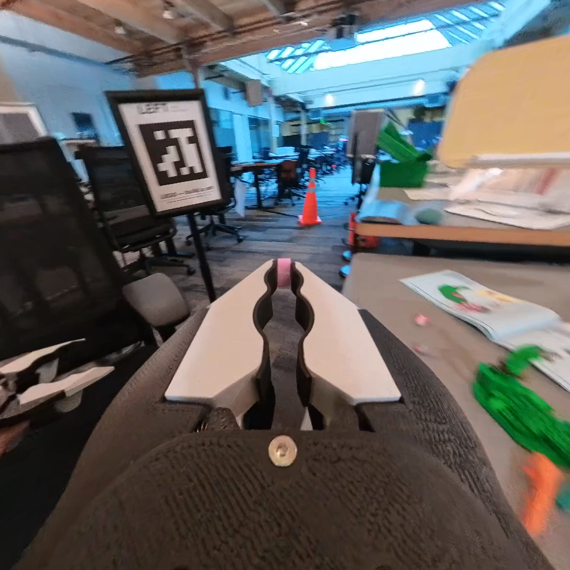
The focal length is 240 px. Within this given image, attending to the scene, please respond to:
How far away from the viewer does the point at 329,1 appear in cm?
420.6

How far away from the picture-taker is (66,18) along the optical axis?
13.781ft

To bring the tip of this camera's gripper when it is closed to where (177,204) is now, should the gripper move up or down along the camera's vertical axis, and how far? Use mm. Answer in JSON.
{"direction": "up", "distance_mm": 233}

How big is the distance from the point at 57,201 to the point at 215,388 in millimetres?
740

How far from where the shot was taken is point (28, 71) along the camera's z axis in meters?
4.133

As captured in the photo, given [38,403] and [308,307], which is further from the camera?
[38,403]

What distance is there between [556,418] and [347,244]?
8.088ft

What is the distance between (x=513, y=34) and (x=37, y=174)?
7.456 m

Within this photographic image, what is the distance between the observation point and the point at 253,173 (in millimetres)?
4274

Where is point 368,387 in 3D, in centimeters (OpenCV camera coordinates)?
(2.3, 2.9, 6.7)

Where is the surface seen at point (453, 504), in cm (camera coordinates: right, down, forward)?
(3.0, 3.9, 4.3)

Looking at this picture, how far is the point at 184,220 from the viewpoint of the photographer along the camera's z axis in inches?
151.37

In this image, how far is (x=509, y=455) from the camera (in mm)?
220

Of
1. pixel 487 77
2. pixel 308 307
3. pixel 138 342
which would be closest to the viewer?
pixel 308 307

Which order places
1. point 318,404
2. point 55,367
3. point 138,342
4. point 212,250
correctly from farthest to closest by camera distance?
point 212,250 > point 138,342 > point 55,367 > point 318,404

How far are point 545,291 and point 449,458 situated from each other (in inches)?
22.97

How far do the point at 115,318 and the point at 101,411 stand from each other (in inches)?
9.38

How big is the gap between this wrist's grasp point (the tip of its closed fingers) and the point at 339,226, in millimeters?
3227

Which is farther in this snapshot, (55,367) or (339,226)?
(339,226)

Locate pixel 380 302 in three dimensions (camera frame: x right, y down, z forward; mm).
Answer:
(177, 32, 441)

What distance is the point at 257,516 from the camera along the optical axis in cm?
4.2

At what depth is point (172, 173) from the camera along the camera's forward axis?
697mm

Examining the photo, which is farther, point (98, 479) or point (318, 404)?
point (318, 404)

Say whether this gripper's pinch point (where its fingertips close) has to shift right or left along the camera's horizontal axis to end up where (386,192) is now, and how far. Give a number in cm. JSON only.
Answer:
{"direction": "right", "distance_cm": 41.8}

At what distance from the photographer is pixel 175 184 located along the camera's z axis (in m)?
0.711

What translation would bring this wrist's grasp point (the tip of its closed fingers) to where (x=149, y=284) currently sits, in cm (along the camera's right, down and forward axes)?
(-30.8, 1.3, 39.1)

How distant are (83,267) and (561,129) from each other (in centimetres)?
107.5
